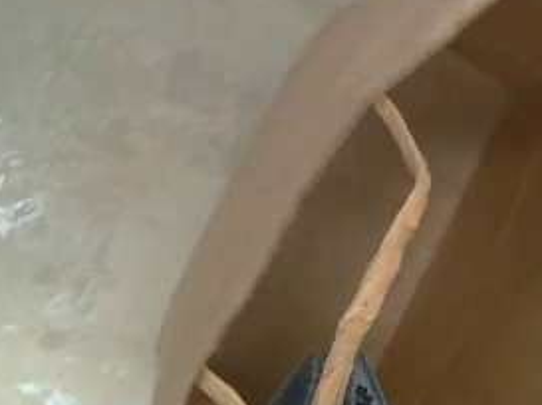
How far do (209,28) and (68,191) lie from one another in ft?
0.47

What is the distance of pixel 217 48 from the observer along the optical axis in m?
0.53

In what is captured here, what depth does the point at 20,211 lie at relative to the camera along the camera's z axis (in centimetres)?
47.5

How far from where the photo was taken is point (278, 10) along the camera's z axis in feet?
1.78

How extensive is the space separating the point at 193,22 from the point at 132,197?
0.12m

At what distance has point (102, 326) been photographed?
46.9 centimetres

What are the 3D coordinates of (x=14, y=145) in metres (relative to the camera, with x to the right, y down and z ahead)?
(-0.149, -0.033, 0.482)

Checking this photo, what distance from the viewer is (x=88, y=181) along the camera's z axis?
1.597 ft

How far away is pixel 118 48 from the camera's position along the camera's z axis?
51.0cm

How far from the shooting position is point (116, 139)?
0.50 metres

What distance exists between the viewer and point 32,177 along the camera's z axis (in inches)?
18.91

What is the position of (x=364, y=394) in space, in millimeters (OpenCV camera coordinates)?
(14, 29, 114)

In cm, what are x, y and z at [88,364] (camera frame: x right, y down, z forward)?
(-10.5, 9.5, 46.3)

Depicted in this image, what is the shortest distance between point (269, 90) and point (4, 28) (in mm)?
165

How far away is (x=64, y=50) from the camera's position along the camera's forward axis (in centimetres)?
50.2
